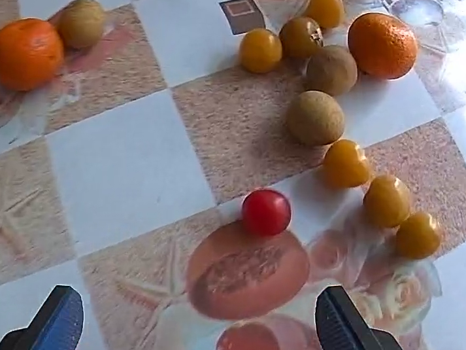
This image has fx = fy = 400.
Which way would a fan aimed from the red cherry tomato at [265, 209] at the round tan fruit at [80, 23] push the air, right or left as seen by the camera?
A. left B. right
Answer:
A
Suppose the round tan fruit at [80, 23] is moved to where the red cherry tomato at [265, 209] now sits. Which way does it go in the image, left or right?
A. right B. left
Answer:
A
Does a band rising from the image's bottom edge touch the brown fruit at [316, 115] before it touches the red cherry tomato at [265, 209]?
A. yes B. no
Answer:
B
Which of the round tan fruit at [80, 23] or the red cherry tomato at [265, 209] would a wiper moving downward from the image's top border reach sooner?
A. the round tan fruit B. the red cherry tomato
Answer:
A
